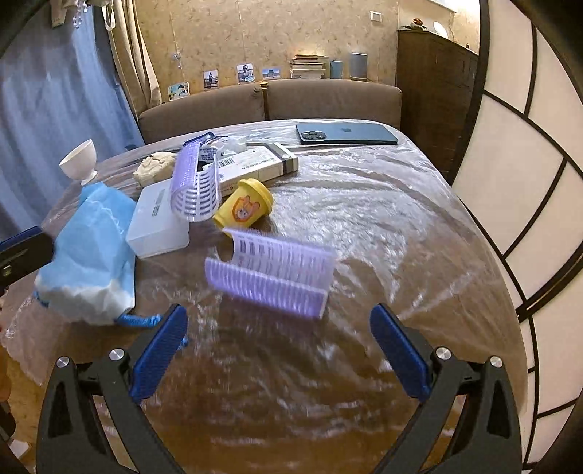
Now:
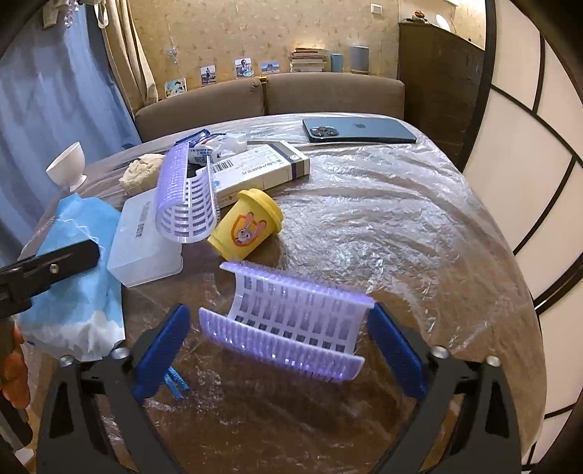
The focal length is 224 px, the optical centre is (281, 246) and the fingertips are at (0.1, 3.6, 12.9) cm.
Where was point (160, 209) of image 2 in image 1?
[175, 193]
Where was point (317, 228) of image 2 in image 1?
[301, 211]
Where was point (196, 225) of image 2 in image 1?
[202, 208]
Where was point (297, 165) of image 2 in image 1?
[287, 163]
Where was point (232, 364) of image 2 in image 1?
[227, 313]
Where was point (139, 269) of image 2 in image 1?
[153, 242]
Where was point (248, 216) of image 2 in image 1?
[245, 198]
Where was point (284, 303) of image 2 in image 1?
[271, 263]
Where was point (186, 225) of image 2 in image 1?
[194, 208]
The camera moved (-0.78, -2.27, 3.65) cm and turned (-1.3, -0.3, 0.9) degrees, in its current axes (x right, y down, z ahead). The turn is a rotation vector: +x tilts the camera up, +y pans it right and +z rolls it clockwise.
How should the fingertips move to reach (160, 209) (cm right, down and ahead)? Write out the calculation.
Match in image 1: (175, 193)
Lens distortion: too large to triangulate
Depth ≈ 11.6 cm
Right of the camera ≈ -7.1 cm
Down from the camera ≈ -2.1 cm
Offset = (right, down, depth) − fingertips = (-7.1, -2.1, 11.6) − (0.1, 3.6, 12.9) = (-7.2, -5.7, -1.3) cm
Between the fingers? no
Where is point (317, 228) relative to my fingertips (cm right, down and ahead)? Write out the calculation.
Match in image 1: (301, 211)
Lens distortion: small
With the camera's turn undone = (301, 211) rotated by (1.3, 0.3, -0.9) degrees = (302, 205)
Disparity in y = 205 − 228 = -23 px
Pixels from centre = 205 − 246 = -41 px
Depth = (focal length × move down − pixels from centre × move ahead) ÷ disparity = (224 × (-2.27) − (-41) × 3.65) ÷ (-23) = (-508.48 − (-149.65)) ÷ (-23) = -358.83 ÷ (-23) = 15.6 cm
Right of the camera = (x − centre x) × depth ÷ focal length = (317 − 281) × 15.6 ÷ 224 = 2.5 cm
Down from the camera = (y − centre y) × depth ÷ focal length = (228 − 246) × 15.6 ÷ 224 = -1.3 cm
Offset = (right, down, depth) − fingertips = (2.5, -1.3, 15.6) − (0.1, 3.6, 12.9) = (2.4, -4.9, 2.7) cm
Between the fingers? no
